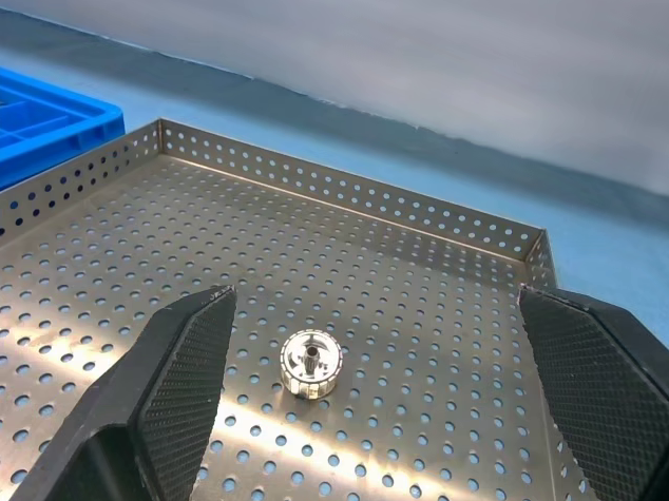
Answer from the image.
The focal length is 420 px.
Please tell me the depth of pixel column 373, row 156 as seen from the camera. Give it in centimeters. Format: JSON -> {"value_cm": 54}
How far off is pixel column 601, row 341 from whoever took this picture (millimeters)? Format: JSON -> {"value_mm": 72}
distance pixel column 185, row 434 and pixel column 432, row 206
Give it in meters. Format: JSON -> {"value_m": 0.37}
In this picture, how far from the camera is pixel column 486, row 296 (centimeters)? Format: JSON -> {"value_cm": 36}
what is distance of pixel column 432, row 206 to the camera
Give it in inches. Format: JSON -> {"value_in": 16}
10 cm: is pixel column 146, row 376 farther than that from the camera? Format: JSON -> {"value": false}
